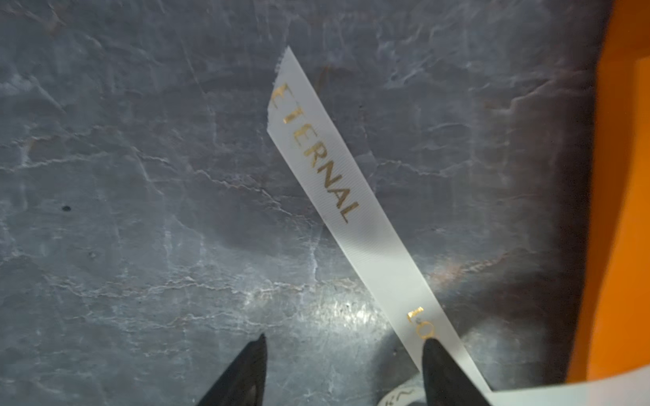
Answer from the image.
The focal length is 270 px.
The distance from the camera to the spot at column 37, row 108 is 12.1cm.
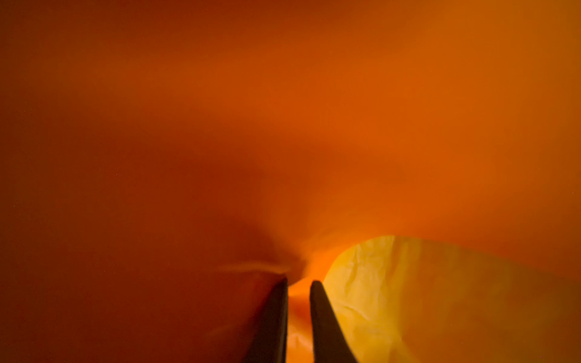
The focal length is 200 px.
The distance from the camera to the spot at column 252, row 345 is 6.2cm.
